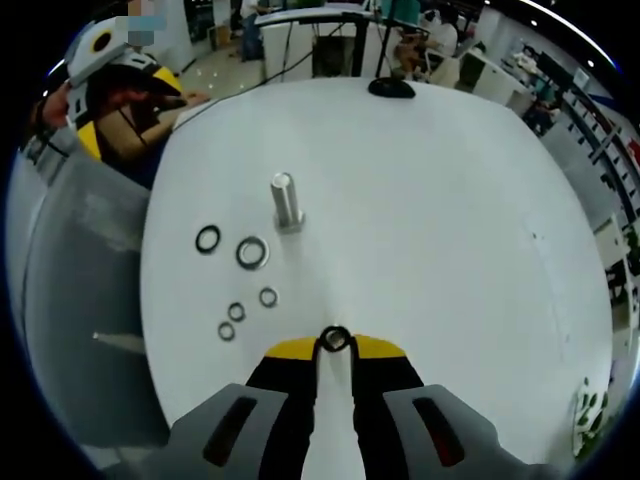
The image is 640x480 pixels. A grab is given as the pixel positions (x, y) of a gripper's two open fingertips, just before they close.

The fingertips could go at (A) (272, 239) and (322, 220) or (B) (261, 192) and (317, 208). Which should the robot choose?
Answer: B

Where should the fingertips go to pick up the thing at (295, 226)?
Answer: [[263, 219], [308, 188]]

